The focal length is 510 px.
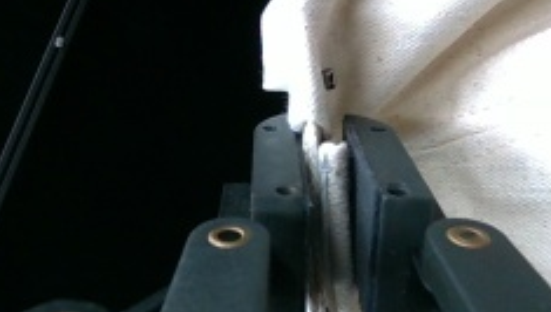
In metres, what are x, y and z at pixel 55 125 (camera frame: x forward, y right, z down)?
(1.121, -0.486, -0.068)

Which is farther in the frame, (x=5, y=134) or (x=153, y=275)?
(x=153, y=275)

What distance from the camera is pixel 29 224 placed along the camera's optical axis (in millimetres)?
1102

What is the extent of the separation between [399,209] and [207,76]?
1.253 meters

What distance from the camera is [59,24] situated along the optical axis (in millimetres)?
1111

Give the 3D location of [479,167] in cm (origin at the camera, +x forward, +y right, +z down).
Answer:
(16.1, 6.4, 0.4)

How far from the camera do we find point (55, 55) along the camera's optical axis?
1108 mm

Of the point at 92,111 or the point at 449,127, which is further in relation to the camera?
the point at 92,111

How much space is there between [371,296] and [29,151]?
115.0 cm

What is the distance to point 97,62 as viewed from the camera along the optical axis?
1160 millimetres

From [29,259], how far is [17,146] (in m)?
0.243

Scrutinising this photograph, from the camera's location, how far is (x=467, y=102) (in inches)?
6.31

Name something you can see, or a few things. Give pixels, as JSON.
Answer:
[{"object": "cloth", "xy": [533, 104]}]

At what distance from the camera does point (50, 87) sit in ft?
3.628

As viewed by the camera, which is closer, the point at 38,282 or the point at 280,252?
the point at 280,252

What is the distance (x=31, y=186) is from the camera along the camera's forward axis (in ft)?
3.611

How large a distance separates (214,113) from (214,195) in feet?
0.689

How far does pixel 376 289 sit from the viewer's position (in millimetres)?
82
